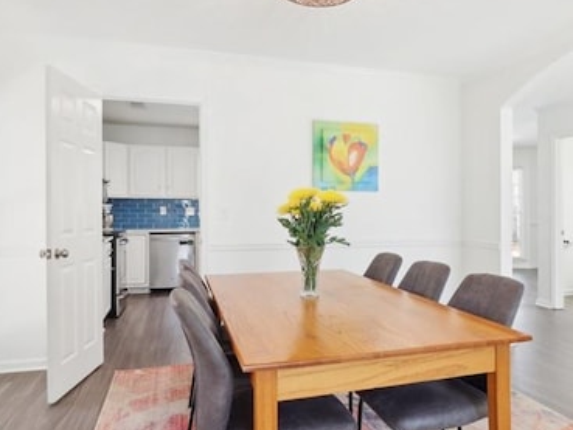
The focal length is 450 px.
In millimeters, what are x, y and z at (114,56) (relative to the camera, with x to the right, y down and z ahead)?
(-1369, -1280, 3892)

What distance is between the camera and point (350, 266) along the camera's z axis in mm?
4400

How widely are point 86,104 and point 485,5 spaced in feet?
9.44

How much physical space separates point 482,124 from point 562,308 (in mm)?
2618

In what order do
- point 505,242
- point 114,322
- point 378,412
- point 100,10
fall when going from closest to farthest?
point 378,412 < point 100,10 < point 505,242 < point 114,322

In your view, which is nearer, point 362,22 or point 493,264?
point 362,22

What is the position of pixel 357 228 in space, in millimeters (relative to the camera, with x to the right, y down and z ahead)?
(714, 138, 4391)

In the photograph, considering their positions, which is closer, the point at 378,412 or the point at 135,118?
the point at 378,412

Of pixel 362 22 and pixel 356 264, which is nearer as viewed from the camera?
pixel 362 22

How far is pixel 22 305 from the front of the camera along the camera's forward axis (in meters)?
3.62

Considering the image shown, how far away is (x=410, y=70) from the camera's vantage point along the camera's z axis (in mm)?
4361

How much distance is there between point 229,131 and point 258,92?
1.49 feet

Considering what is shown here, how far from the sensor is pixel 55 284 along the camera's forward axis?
3.02 metres

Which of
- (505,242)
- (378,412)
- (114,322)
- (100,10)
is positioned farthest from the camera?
(114,322)

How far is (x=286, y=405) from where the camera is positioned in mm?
1646

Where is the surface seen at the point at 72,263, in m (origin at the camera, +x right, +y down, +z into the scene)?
(-1.43, 0.33, 3.25)

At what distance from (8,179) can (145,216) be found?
3.78 m

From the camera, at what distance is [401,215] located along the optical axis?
4.50m

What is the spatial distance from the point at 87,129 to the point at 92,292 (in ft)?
3.95

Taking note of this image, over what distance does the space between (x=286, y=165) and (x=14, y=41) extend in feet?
7.39

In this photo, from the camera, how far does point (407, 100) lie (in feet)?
14.8

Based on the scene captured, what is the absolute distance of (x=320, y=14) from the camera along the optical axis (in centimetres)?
314

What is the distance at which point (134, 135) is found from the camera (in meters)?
7.38
